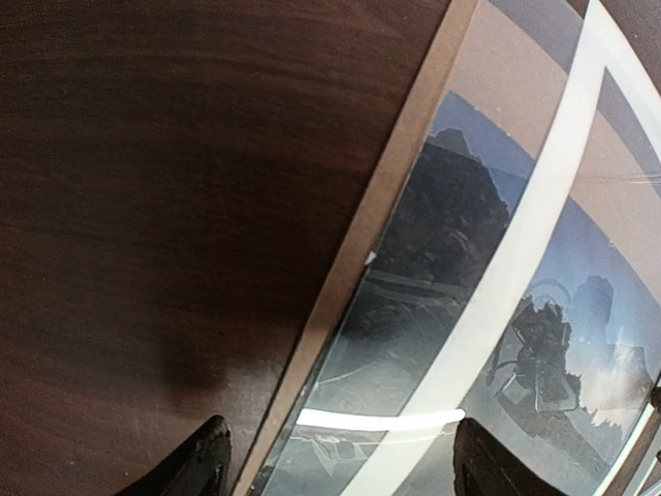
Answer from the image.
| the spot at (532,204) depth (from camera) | 13.2 cm |
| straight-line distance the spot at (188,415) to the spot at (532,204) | 15.9 cm |
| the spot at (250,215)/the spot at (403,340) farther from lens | the spot at (403,340) |
